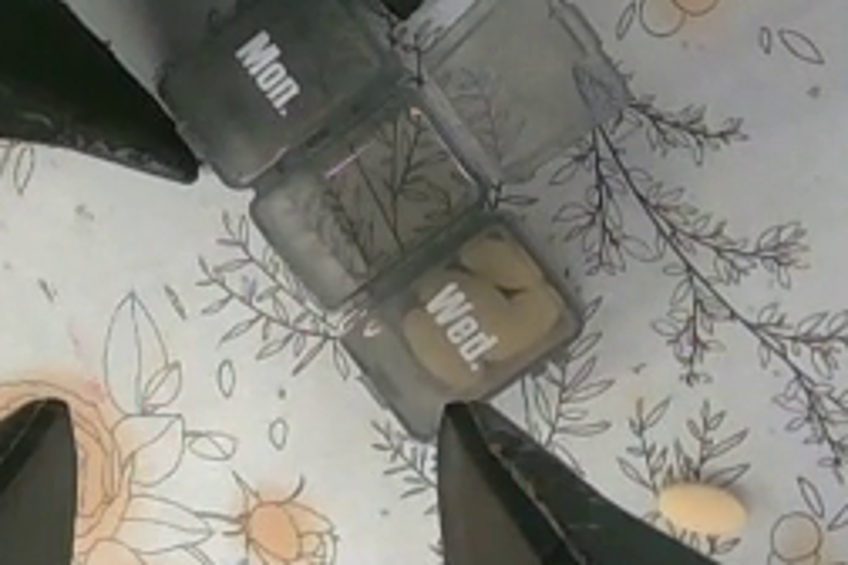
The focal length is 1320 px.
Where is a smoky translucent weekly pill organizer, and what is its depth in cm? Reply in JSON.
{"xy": [371, 169], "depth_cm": 24.0}
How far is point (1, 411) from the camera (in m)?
0.286
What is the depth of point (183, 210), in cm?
27.1
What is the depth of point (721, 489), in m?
0.251
